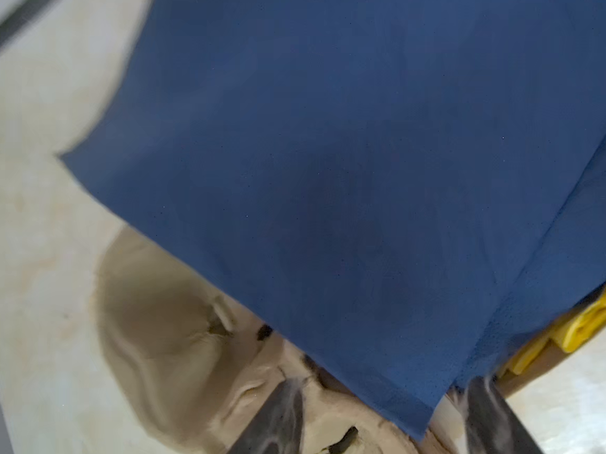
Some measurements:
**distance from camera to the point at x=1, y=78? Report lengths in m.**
The point at x=1, y=78 sits about 0.330 m away.

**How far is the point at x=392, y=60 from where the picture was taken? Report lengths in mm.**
139 mm or so.

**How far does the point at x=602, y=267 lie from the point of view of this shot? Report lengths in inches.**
Around 3.9 in.

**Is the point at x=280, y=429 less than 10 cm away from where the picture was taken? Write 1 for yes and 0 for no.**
1

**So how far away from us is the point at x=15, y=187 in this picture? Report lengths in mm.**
It's roughly 330 mm from the lens.

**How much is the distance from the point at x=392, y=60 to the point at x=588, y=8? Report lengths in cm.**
roughly 7.4 cm

